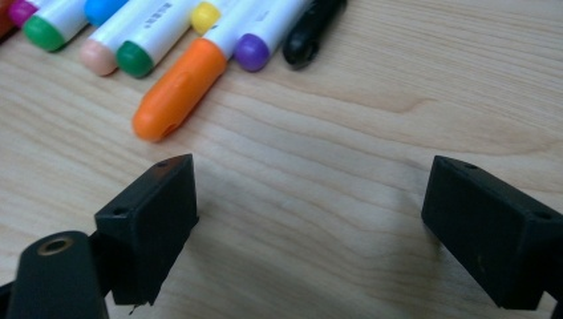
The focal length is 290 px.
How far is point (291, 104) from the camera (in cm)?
12.5
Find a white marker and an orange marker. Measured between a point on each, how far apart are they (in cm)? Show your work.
White marker: pixel (165, 24), depth ~ 13.0 cm
Orange marker: pixel (170, 99), depth ~ 10.9 cm
Offset across the image ~ 3.9 cm
Depth offset = 13.0 - 10.9 = 2.1 cm
Distance = sqrt(offset across the image**2 + depth offset**2) = sqrt(3.9**2 + 2.1**2) = 4.4 cm
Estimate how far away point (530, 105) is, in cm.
12.4
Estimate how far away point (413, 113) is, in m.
0.123
